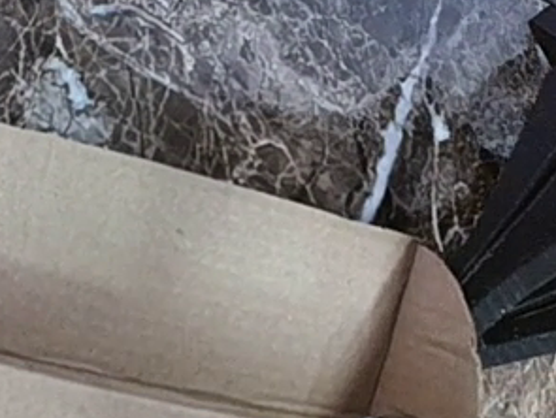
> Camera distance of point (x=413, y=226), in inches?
Around 7.2 in.
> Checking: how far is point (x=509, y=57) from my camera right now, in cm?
It's 21.5 cm away.
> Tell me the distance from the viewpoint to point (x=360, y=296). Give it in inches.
It's roughly 6.2 in from the lens.
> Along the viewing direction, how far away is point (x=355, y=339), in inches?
Maybe 6.2 in.
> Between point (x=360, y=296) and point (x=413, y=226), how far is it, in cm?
3.5 cm or so.
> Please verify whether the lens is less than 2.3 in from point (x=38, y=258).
no
